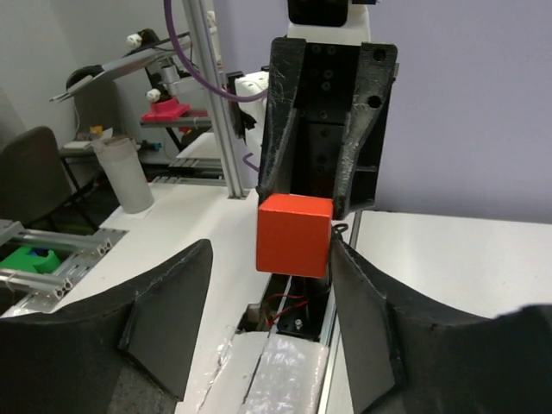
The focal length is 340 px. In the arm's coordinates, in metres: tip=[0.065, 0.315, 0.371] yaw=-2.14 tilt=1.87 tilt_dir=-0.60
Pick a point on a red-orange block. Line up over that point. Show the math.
Red-orange block: at (294, 223)
Going straight down, the gripper lands at: (270, 247)
Offset right in the image ≈ 0.012 m
Offset up in the image ≈ -0.004 m
Image right, in the arm's axes = (cos(yaw), sin(yaw)) = (cos(-2.14), sin(-2.14)) = (-0.539, -0.842)
Image up, in the arm's axes = (-sin(yaw), cos(yaw)) = (0.842, -0.539)
Move = offset right × image right + offset up × image up = 0.012 × (-0.539, -0.842) + (-0.004) × (0.842, -0.539) = (-0.010, -0.008) m
Target = tip + move = (0.065, 0.315) + (-0.010, -0.008) = (0.055, 0.307) m
Length of the move = √((-0.010)² + (-0.008)²) = 0.013 m
Lined up to begin with (within 0.02 m)? 0.013 < 0.02, so yes
